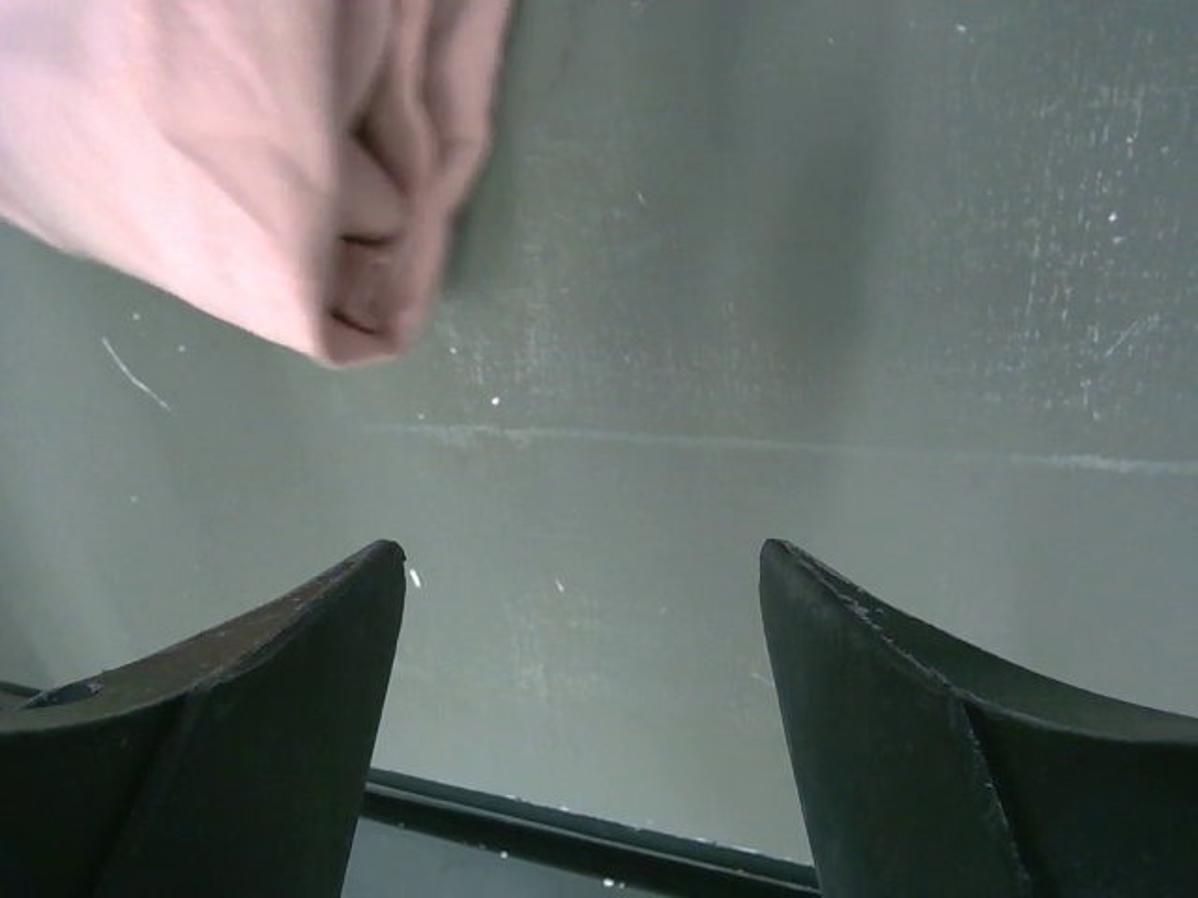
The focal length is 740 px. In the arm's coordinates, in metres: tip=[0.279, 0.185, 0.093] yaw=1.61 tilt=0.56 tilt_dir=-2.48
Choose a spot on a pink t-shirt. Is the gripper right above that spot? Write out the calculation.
Pink t-shirt: pixel (281, 169)
Spot straight below the gripper: (677, 417)
Gap right in the image ~ -0.083 m
Gap up in the image ~ 0.070 m
Image right, in the arm's axes = (cos(yaw), sin(yaw)) = (cos(1.61), sin(1.61)) = (-0.039, 0.999)
Image up, in the arm's axes = (-sin(yaw), cos(yaw)) = (-0.999, -0.039)
Move = gap right * image right + gap up * image up = -0.083 * (-0.039, 0.999) + 0.070 * (-0.999, -0.039) = (-0.067, -0.086) m
Goal = tip + move = (0.279, 0.185) + (-0.067, -0.086) = (0.212, 0.099) m
Length of the move = sqrt((-0.067)**2 + (-0.086)**2) = 0.109 m
Lined up (within 0.02 m)? 0.109 >= 0.02, so no
